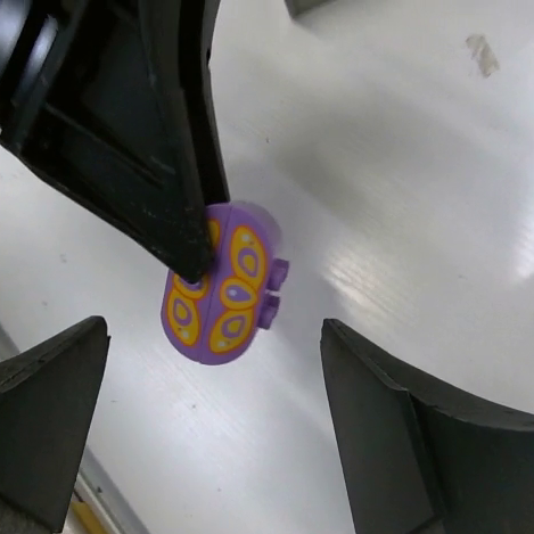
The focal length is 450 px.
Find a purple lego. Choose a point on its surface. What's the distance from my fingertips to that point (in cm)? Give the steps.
Where the fingertips would meet: at (212, 327), depth ≈ 14.9 cm
Purple lego: at (213, 318), depth ≈ 17.0 cm
Forward = object depth - fingertip depth = 17.0 - 14.9 = 2.1 cm
Right of the fingertips ≈ 0.0 cm
Down from the fingertips ≈ -0.1 cm
Straight-line distance = √(forward² + right² + down²) = √(2.1² + 0.0² + (-0.1)²) = 2.1 cm
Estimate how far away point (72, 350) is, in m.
0.117
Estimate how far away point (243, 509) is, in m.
0.288
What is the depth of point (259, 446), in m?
0.290
